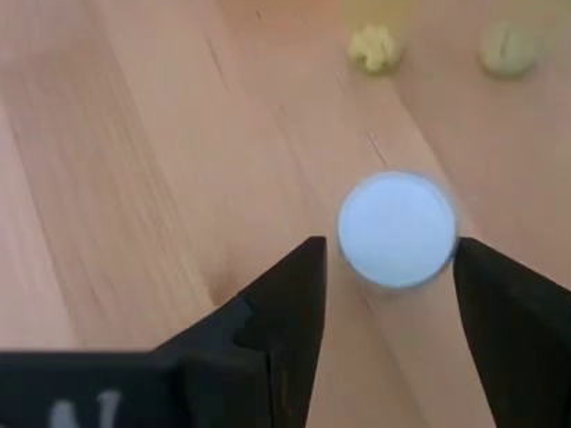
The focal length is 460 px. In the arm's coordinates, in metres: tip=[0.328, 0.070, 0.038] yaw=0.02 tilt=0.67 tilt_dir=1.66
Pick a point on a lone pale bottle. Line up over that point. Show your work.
Lone pale bottle: at (395, 229)
Going straight down, the gripper lands at: (398, 255)
Offset right in the image: about -0.001 m
Offset up in the image: about 0.004 m
Image right, in the arm's axes = (cos(yaw), sin(yaw)) = (cos(0.02), sin(0.02)) = (1.000, 0.020)
Image up, in the arm's axes = (-sin(yaw), cos(yaw)) = (-0.020, 1.000)
Move = offset right * image right + offset up * image up = -0.001 * (1.000, 0.020) + 0.004 * (-0.020, 1.000) = (-0.001, 0.004) m
Target = tip + move = (0.328, 0.070) + (-0.001, 0.004) = (0.327, 0.074) m
Distance to move = sqrt((-0.001)^2 + 0.004^2) = 0.004 m
Lined up already (within 0.02 m)? 0.004 < 0.02, so yes
